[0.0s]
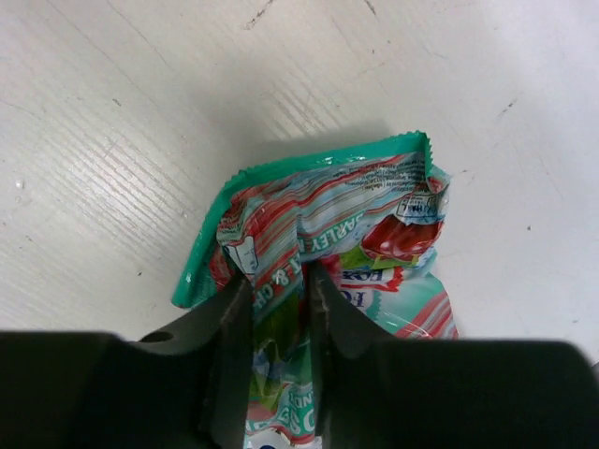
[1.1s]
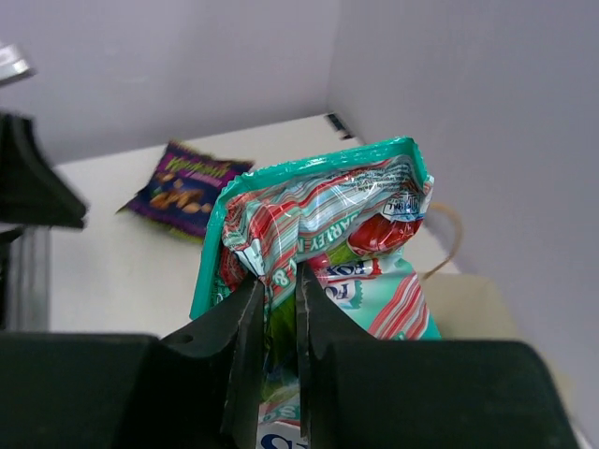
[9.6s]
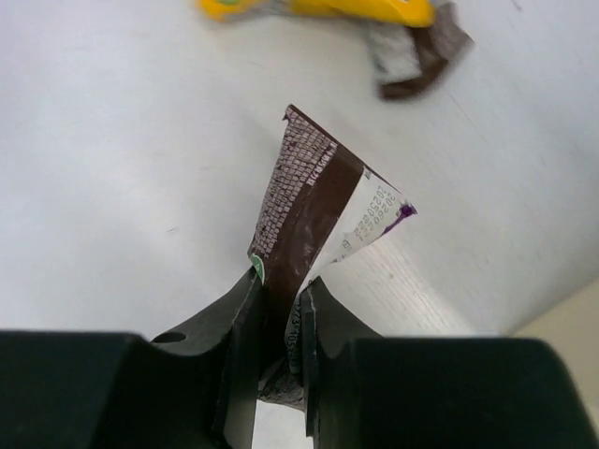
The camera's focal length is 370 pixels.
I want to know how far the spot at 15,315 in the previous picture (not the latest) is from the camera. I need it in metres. roughly 0.58 m
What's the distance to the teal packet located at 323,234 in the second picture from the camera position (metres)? roughly 0.14 m
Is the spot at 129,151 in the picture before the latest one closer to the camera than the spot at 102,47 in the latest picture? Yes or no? no
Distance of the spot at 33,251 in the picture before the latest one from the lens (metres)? roughly 0.66 m
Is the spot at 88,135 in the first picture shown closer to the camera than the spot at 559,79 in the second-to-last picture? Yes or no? yes
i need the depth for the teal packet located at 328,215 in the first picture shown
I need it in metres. roughly 0.13 m
